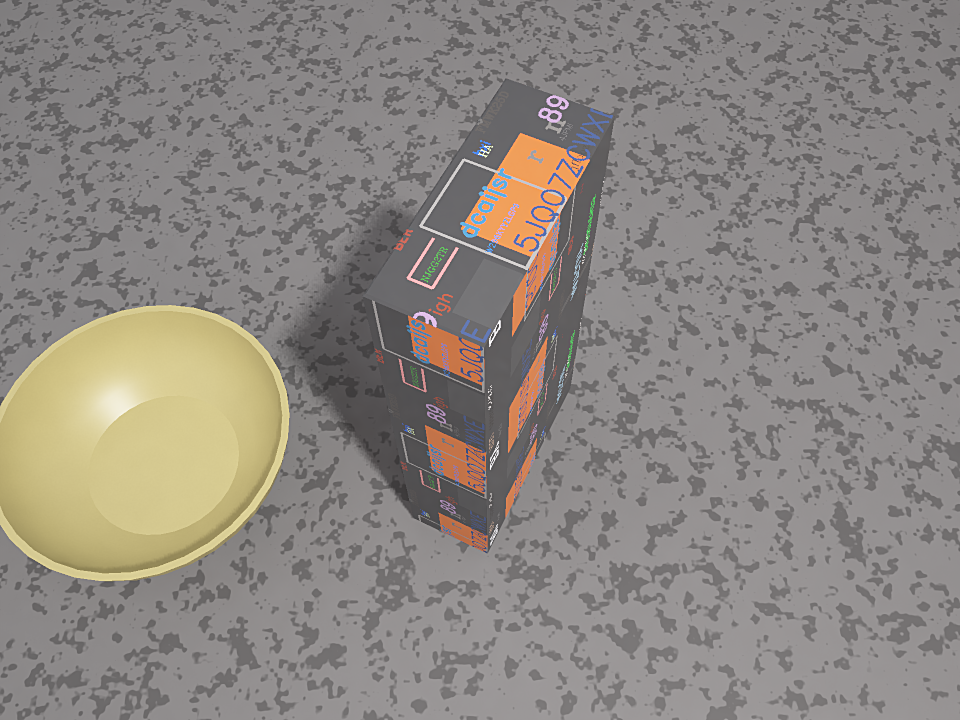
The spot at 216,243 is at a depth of 47.3 cm.
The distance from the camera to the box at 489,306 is 24.0 cm.
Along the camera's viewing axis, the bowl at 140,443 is 41.4 cm out.
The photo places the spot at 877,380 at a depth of 43.0 cm.
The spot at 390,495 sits 40.5 cm from the camera.
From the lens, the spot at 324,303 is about 45.4 cm away.
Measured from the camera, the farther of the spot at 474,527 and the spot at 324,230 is the spot at 324,230.
